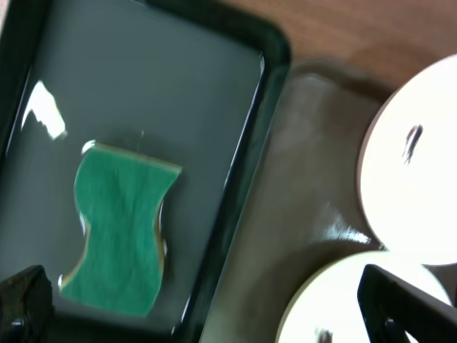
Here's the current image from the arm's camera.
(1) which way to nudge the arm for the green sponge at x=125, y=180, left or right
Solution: Left.
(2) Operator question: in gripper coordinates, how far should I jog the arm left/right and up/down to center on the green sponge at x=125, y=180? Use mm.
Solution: Left: 56 mm and down: 29 mm.
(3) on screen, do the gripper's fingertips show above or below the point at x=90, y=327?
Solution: Above.
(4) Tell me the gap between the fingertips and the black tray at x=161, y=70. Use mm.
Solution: Around 190 mm.
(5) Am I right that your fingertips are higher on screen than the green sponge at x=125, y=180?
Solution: No.
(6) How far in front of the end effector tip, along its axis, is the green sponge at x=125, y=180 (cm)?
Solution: Around 12.3 cm.
